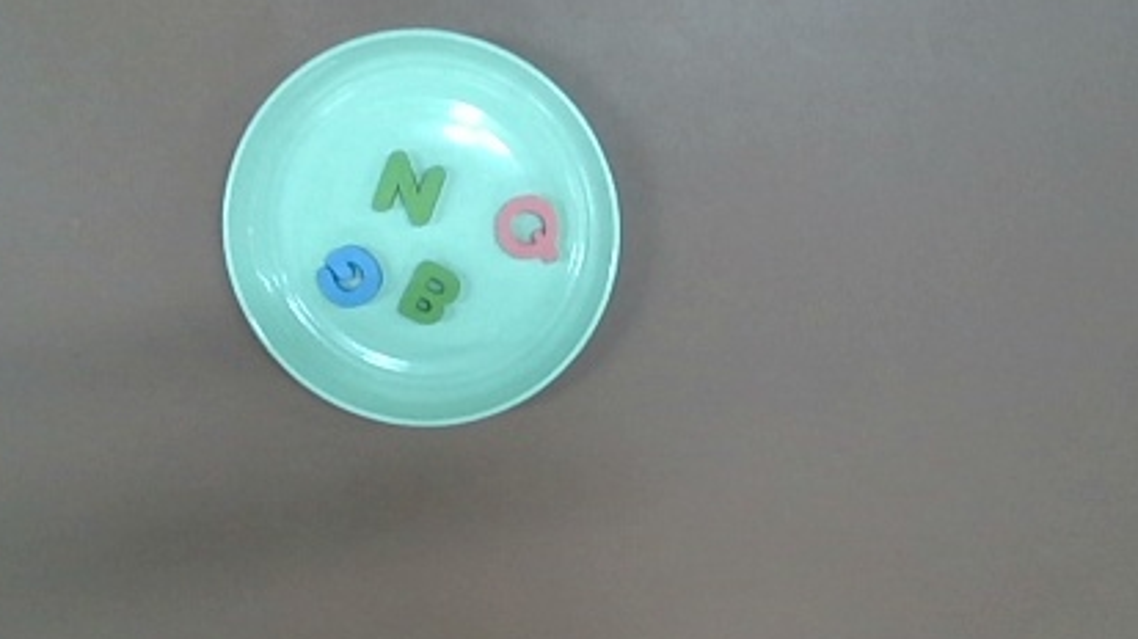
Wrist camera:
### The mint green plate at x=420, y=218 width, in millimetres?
197 mm

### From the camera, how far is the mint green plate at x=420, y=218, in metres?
0.551 m

